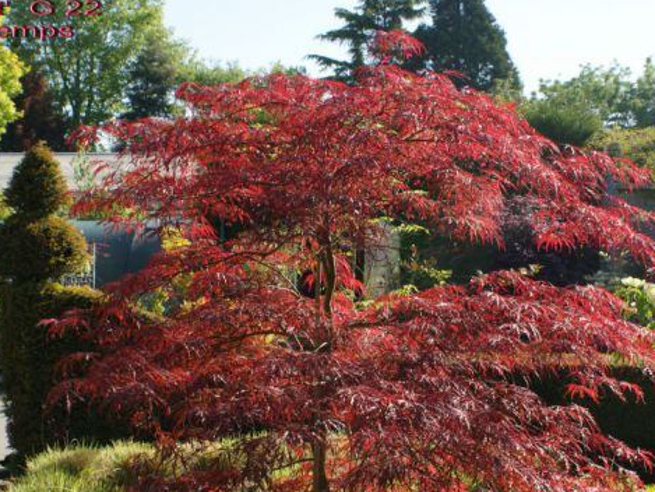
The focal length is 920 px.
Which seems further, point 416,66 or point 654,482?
point 416,66

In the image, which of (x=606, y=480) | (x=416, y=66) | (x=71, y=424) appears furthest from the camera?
(x=416, y=66)

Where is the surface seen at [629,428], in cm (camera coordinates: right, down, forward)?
(285, 172, 848)

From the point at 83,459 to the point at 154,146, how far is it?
292 cm

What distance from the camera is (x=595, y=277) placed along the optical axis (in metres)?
18.4

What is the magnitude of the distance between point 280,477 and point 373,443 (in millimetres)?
3215

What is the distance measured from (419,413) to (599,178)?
167 cm

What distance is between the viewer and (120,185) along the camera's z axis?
15.8 feet

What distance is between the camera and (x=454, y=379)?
3.88 m

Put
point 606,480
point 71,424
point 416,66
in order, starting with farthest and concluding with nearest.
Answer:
1. point 416,66
2. point 71,424
3. point 606,480

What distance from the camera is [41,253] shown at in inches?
315

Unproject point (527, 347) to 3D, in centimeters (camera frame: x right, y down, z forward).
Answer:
(88, 45, 401)

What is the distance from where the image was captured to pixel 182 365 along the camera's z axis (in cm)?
447

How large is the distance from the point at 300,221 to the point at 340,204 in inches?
7.3

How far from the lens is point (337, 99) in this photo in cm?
417

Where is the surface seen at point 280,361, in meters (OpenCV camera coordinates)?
(-0.19, 0.46, 3.65)

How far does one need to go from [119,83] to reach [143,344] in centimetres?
4138

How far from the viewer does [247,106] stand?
175 inches

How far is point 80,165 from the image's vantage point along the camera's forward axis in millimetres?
18165

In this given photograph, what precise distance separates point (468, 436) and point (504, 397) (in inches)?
16.2

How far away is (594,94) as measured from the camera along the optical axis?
38.0 m

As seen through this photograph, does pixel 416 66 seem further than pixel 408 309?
Yes

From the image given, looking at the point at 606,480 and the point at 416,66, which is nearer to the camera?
the point at 606,480
